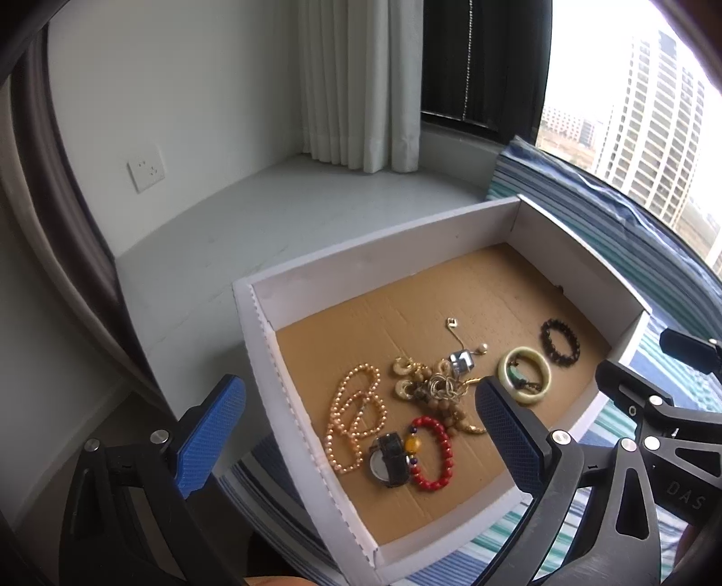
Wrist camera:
The white curtain located at <356, 81> and the wall socket located at <147, 167> are 0.542 meters apart.
From where the picture was taken, the wall socket located at <147, 167> is about 0.470 meters away.
From the lens, the white cardboard box located at <253, 325> is about 0.234 meters away.
Between the white curtain located at <356, 81> and the watch located at <387, 459>, the greater distance from the camera belongs to the white curtain.
The spot at pixel <124, 307> is at a depth of 0.397 meters.
Looking through the camera, the spot at pixel <379, 99> is about 0.535 meters away.
The direct distance between the watch located at <387, 459> and the white cardboard box located at <253, 325> works out to 0.159 meters.
